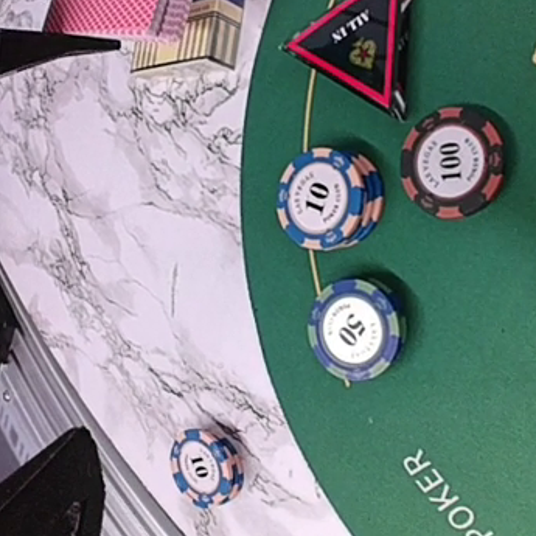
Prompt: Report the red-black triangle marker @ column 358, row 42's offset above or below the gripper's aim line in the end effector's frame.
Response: Up 5.0 cm.

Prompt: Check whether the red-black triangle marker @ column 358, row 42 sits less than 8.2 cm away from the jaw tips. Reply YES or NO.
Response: NO.

